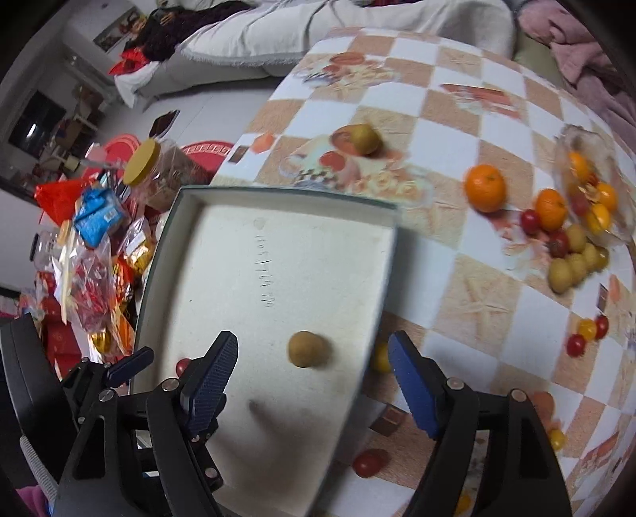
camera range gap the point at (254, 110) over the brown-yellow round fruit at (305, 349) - 91.1 centimetres
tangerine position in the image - (485, 187)
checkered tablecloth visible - yes
